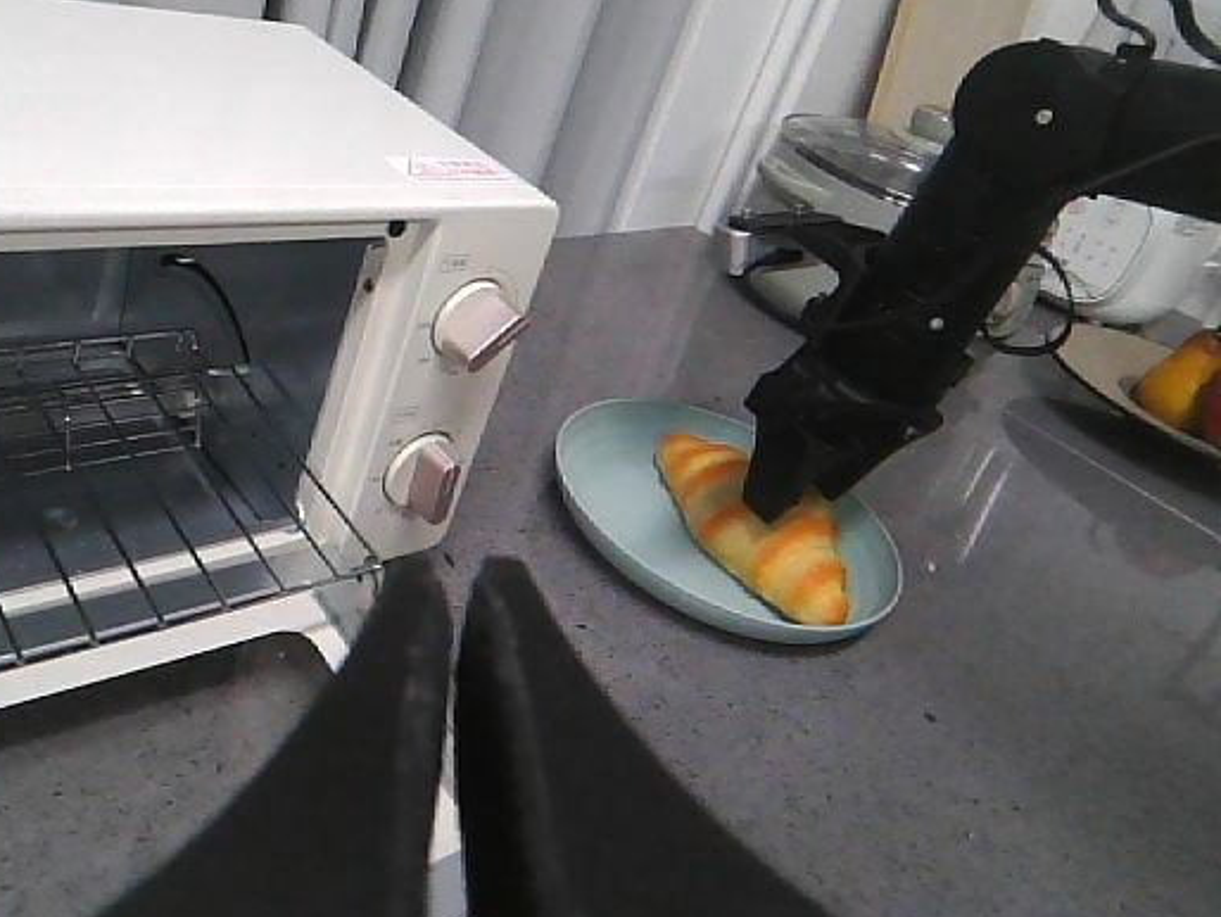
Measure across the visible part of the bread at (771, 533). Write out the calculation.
Physical span ~ 12.5 cm
Edges: (659, 453), (845, 586)
Span in pixels = sqrt((845 - 659)**2 + (586 - 453)**2) = 229 px
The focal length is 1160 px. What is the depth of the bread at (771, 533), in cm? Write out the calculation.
Depth = focal length * physical span / span in pixels = 1160 * 12.5 / 229 = 63.3 cm
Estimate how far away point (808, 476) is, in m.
0.58
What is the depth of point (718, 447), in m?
0.67
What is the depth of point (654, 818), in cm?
6.7
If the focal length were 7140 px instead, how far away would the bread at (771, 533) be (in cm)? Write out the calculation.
Depth = focal length * physical span / span in pixels = 7140 * 12.5 / 229 = 389.7 cm
